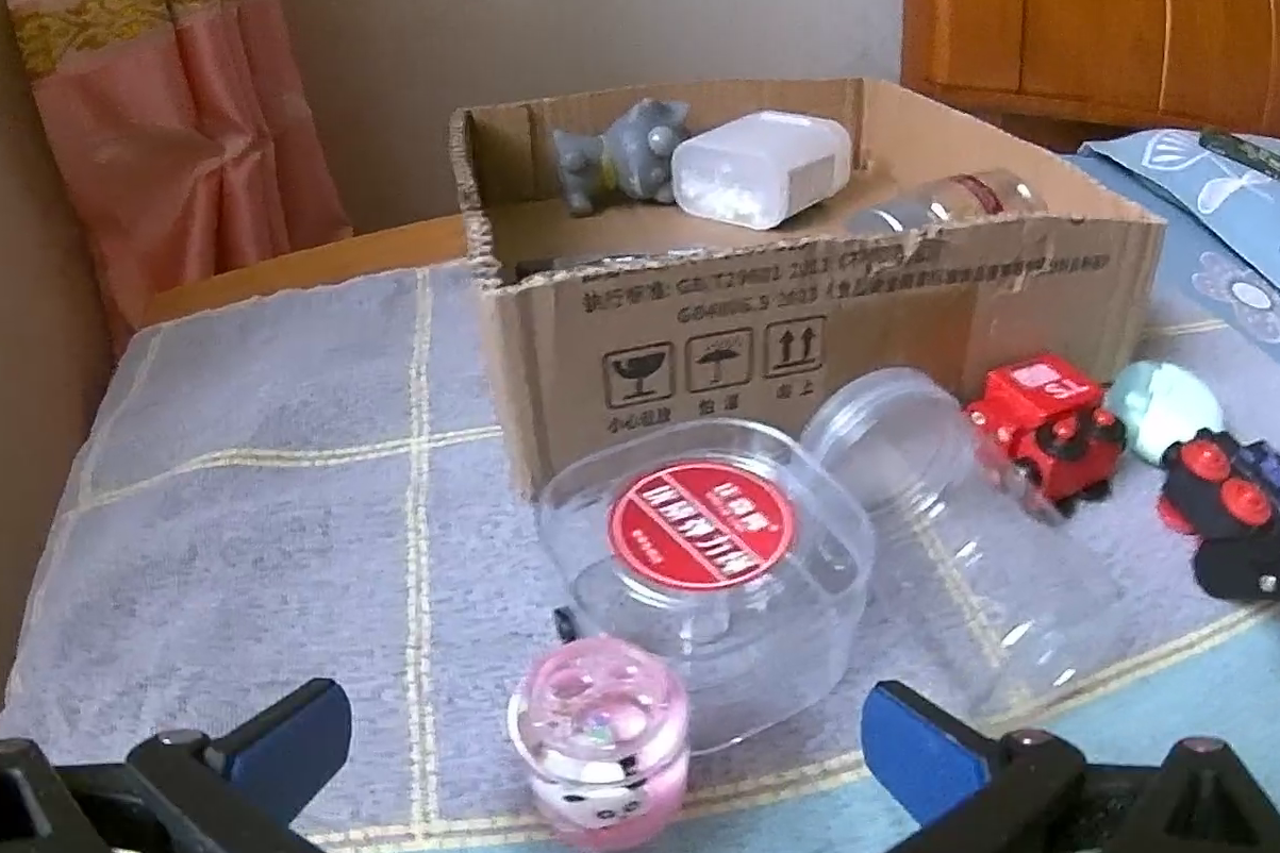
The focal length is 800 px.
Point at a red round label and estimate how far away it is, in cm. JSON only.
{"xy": [702, 536], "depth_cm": 18.3}
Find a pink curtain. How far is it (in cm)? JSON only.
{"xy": [160, 52], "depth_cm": 47.1}
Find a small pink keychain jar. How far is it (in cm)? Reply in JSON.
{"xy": [601, 762], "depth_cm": 13.8}
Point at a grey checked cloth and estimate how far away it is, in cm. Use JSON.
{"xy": [245, 467], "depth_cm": 26.9}
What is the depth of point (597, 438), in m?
0.23
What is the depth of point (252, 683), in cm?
20.3
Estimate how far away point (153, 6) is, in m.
0.44
